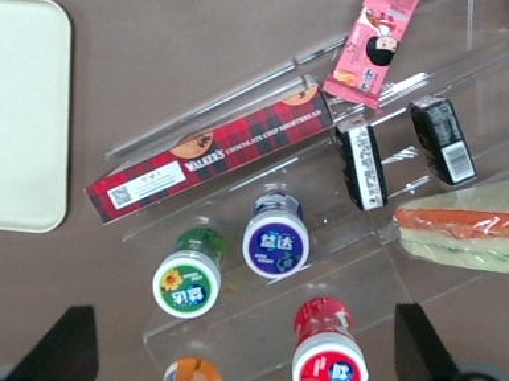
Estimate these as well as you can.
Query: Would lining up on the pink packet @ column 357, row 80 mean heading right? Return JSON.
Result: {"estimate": true}
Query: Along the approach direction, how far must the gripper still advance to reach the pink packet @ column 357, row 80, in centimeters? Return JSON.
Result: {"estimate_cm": 36.1}
